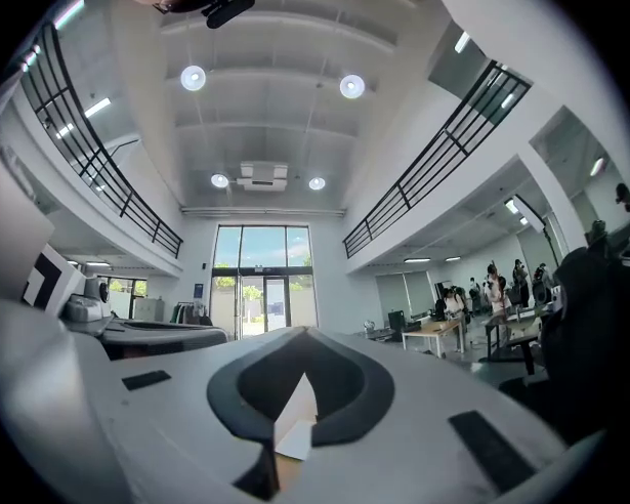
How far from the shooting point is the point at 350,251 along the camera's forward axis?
16.195ft

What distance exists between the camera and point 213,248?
4.221 meters

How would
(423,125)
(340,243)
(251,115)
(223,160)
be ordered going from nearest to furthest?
(423,125) < (251,115) < (223,160) < (340,243)

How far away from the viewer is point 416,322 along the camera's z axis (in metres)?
4.533

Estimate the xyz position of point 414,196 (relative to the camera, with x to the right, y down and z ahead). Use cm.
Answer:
(183.4, -102.5, 247.9)

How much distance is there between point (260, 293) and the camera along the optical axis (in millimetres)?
4332

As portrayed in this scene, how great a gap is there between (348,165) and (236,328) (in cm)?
583.5

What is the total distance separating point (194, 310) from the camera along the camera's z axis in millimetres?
3190

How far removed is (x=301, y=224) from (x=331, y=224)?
3.499 ft

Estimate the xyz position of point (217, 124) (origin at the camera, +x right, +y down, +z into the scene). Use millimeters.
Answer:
(-2421, -3224, 2788)

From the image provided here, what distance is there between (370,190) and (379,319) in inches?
154.86

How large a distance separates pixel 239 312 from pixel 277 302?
3.679 feet

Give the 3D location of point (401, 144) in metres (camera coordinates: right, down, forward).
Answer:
(1.783, -2.195, 2.566)

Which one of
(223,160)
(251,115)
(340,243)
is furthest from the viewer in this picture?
(340,243)

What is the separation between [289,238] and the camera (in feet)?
16.991

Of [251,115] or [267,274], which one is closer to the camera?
[251,115]

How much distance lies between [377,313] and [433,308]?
287.0 centimetres

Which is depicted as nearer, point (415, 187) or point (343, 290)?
point (415, 187)

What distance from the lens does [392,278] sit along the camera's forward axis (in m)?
5.279

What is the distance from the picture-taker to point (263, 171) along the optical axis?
363.9 cm

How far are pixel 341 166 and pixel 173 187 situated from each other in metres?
5.283

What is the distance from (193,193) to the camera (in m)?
4.387

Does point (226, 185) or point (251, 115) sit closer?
point (251, 115)
